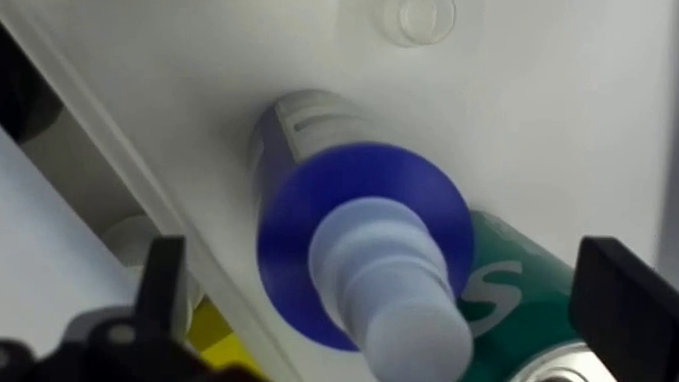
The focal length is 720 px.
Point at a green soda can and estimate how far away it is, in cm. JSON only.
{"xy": [535, 376], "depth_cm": 19.5}
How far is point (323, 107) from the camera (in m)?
0.271
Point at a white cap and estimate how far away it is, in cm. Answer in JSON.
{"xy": [375, 256], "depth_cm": 13.5}
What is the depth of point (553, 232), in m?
0.311
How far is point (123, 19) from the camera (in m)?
0.282
